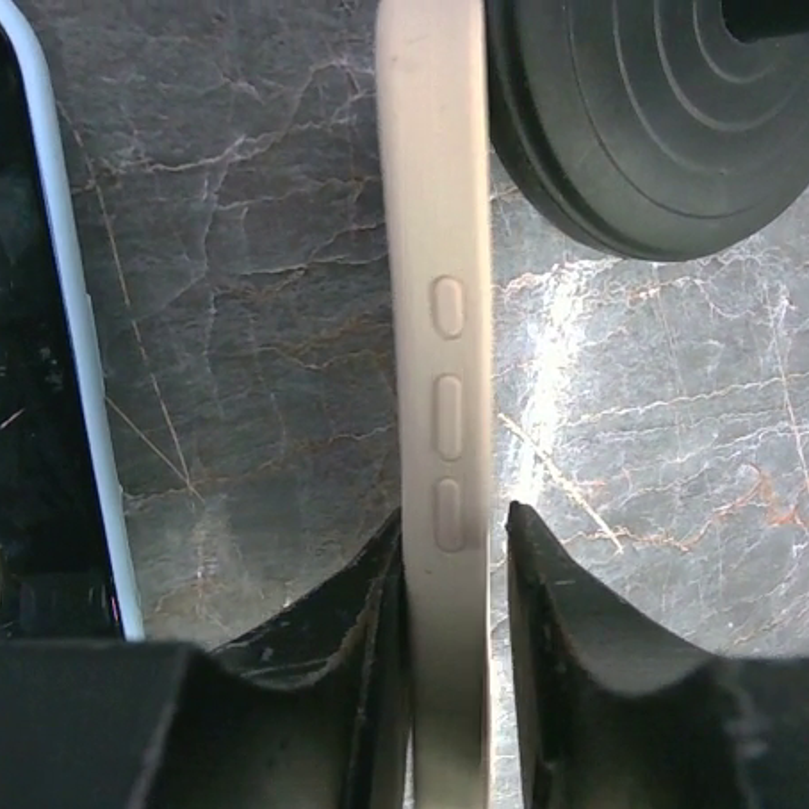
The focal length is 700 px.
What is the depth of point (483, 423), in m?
0.10
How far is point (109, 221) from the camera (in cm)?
12.2
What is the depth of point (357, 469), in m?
0.16
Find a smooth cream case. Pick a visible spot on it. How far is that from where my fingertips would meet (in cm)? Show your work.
Where the fingertips would meet: at (463, 518), depth: about 14.9 cm
Smooth cream case: at (435, 268), depth: about 8.9 cm
Forward = object depth - fingertip depth = 8.9 - 14.9 = -6.0 cm
Right of the fingertips: about -0.3 cm
Down from the fingertips: about -3.9 cm
Distance = sqrt(forward^2 + right^2 + down^2) = sqrt((-6.0)^2 + (-0.3)^2 + (-3.9)^2) = 7.2 cm
